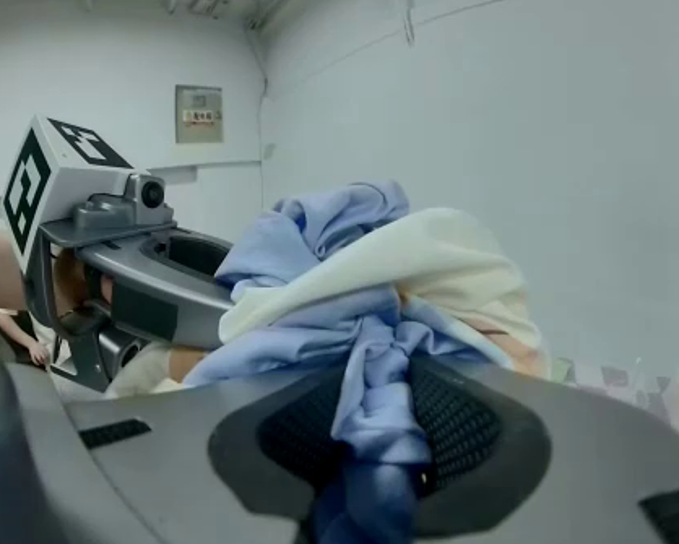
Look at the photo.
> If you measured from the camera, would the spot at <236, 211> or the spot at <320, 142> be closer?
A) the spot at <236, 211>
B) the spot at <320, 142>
B
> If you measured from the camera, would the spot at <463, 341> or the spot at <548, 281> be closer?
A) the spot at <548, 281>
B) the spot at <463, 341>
B
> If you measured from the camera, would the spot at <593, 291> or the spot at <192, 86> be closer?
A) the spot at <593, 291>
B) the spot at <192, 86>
A
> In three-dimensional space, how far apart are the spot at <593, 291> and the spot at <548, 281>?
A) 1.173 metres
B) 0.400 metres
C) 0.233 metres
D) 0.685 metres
C
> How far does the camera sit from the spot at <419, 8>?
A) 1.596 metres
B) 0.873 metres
B
